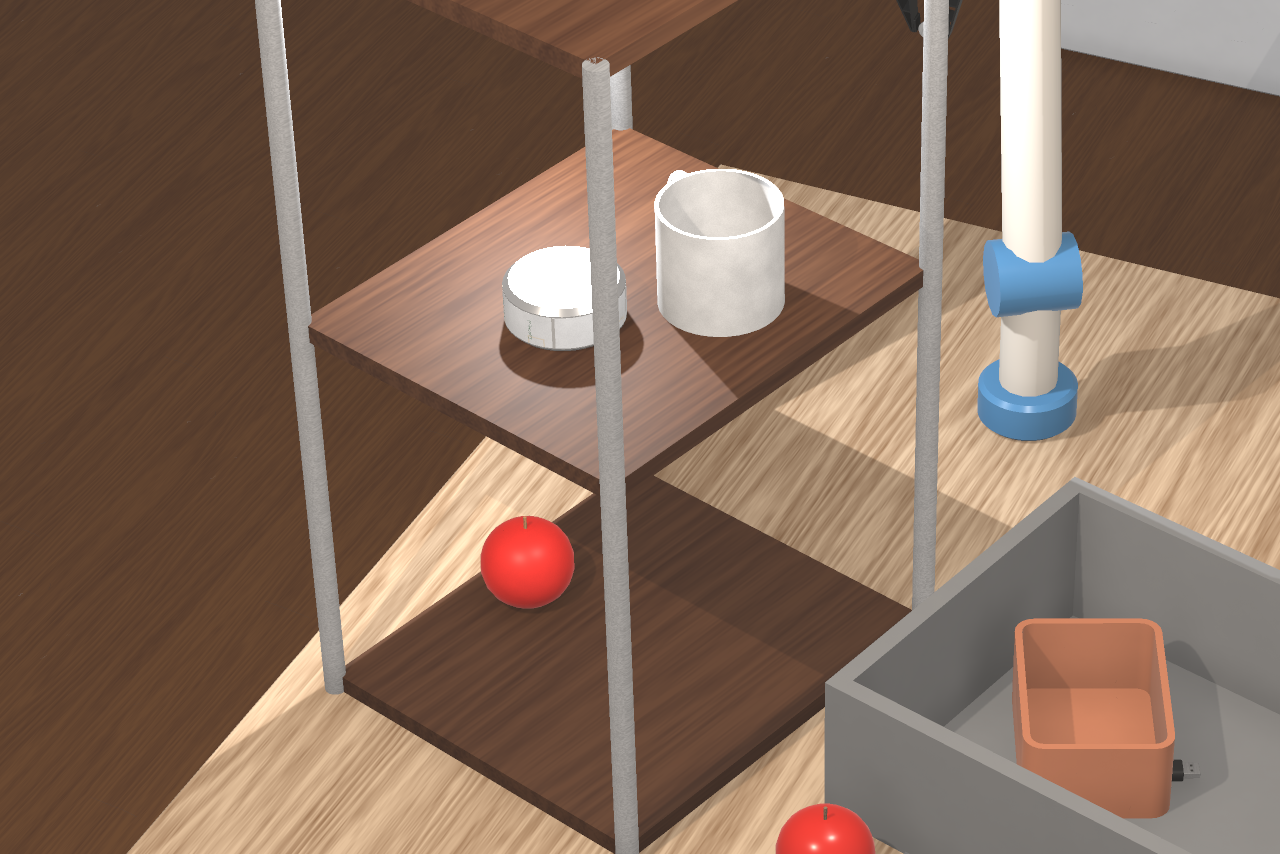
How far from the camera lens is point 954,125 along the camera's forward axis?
15.072 ft

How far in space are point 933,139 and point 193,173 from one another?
2.129 metres

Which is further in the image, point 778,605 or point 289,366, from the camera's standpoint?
point 289,366

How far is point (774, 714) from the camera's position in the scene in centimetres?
273.6

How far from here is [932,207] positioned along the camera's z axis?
8.511ft

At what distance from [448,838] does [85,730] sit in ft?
3.772

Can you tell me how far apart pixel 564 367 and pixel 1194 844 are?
0.558 m

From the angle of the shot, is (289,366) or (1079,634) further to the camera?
(289,366)

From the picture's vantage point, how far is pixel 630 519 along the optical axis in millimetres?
2926

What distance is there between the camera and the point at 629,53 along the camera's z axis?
7.446 feet

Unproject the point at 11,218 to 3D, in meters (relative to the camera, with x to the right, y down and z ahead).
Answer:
(-0.751, -0.249, 4.485)

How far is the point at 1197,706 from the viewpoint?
274.7 cm

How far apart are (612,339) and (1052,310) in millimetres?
695

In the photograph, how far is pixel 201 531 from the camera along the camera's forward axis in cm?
398.6

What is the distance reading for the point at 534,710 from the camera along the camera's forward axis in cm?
274.7

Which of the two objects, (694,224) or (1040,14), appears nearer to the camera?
(694,224)

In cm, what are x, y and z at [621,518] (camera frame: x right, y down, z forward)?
(-1.2, 6.0, 244.5)
